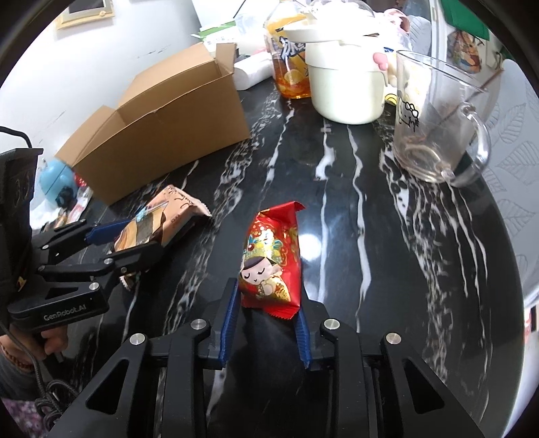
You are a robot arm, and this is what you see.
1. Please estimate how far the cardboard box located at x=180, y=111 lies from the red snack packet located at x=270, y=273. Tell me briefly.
Straight line: 18.9 cm.
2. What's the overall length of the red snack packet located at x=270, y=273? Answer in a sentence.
I'd guess 5.8 cm.
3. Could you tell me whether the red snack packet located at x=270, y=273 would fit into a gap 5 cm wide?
yes
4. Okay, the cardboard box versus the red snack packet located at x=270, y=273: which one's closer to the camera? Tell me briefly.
Closer: the red snack packet
